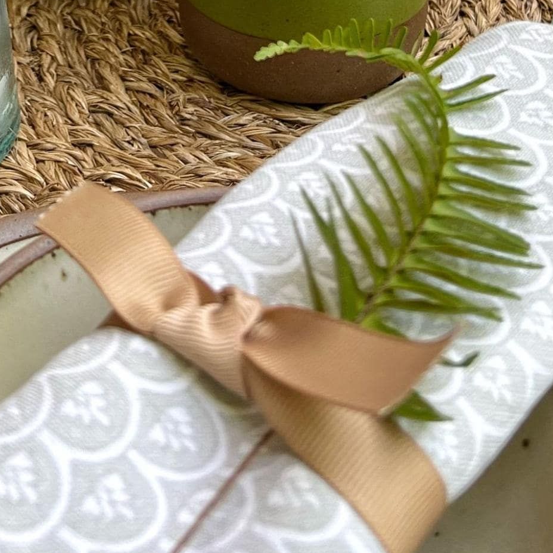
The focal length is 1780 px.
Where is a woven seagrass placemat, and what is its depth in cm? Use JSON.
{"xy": [206, 125], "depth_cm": 61.1}
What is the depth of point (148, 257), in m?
0.42
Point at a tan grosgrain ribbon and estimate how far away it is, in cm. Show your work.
Location: (270, 363)
Endpoints: (59, 202), (442, 496)
Size in pixels = √((442 - 59)² + (496 - 202)²) = 483 px
Real size ≈ 10.7 cm
Depth = focal length × real size / size in pixels = 1780 × 10.7 / 483 = 39.4 cm
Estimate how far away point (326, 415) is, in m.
0.39
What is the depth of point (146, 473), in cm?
39.0
